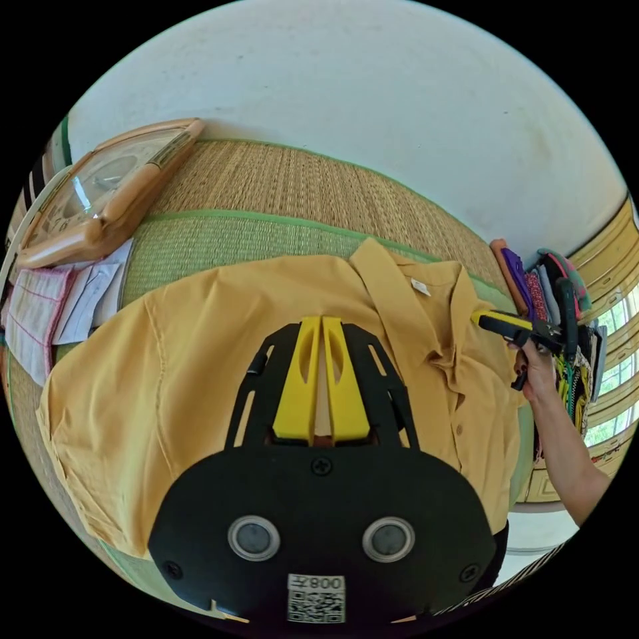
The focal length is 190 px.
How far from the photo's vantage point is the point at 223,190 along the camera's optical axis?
252mm

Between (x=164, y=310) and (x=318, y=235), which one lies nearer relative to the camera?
(x=164, y=310)

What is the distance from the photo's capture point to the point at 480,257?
1.823 feet

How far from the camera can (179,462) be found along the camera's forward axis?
0.12m

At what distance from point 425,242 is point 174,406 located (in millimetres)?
556

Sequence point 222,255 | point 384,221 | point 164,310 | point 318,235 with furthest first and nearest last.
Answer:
point 384,221 > point 318,235 > point 222,255 > point 164,310

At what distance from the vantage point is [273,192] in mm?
283

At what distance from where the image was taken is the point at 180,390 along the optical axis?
143mm

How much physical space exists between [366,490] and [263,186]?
1.342ft

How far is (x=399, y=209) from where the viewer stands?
0.41 metres

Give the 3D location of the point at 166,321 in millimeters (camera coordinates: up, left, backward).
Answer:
(5, 173, -164)

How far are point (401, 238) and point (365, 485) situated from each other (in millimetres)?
427

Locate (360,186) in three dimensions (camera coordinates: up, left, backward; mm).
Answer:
(349, -95, -384)

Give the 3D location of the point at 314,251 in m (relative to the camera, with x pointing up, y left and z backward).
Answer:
(0.112, 0.012, -0.267)

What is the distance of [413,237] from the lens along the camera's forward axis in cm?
38.3

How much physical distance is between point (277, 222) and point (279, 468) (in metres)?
0.30

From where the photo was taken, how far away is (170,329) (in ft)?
0.54

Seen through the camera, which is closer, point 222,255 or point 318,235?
point 222,255

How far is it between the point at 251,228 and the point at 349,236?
16.2 centimetres

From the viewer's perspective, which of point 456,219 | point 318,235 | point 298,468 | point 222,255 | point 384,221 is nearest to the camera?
point 298,468

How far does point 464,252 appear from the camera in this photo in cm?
49.0

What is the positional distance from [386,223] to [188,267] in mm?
382
